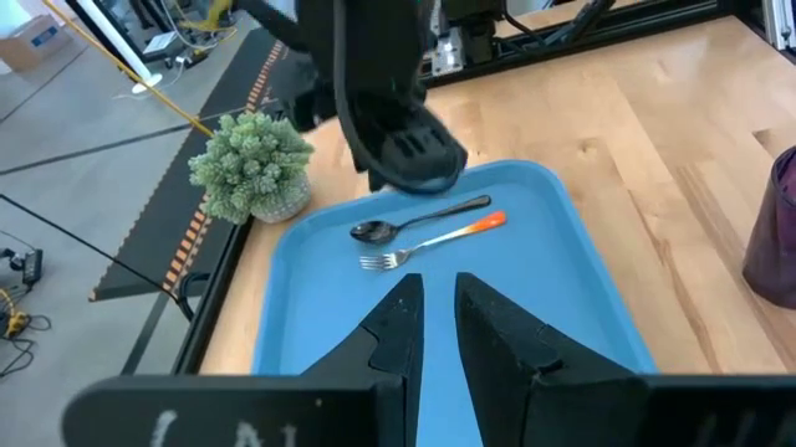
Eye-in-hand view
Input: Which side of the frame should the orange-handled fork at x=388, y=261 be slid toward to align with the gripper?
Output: right
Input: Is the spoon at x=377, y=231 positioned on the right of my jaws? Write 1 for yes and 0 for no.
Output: 0
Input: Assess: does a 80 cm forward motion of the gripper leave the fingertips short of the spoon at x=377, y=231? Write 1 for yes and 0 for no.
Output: 0
